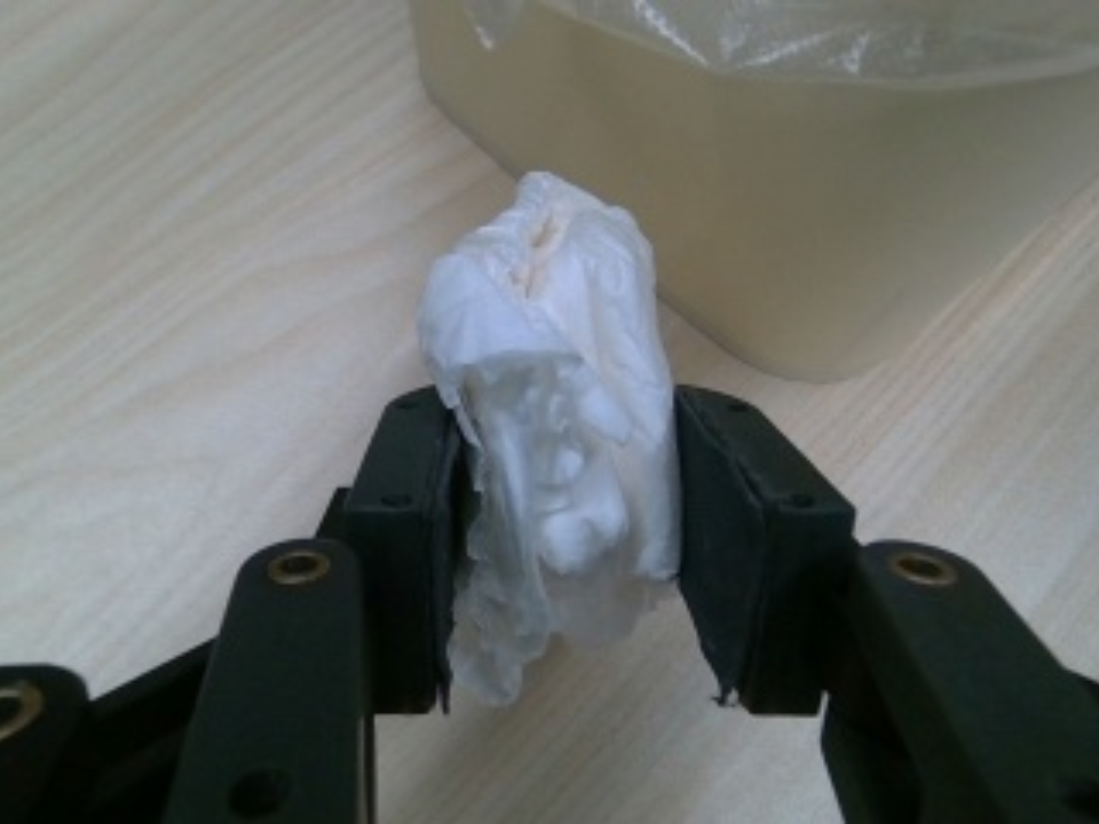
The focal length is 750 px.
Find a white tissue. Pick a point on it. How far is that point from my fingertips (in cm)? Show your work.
Where the fingertips would meet: at (568, 461), depth ≈ 11.4 cm
White tissue: at (537, 310), depth ≈ 9.4 cm
Ahead = object depth - fingertip depth = 9.4 - 11.4 = -2.0 cm
Right of the fingertips ≈ -0.6 cm
Down from the fingertips ≈ -2.0 cm
Total distance = √(ahead² + right² + down²) = √((-2.0)² + (-0.6)² + (-2.0)²) = 2.9 cm
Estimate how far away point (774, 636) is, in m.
0.08
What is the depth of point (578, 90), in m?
0.14
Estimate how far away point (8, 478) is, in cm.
14.8
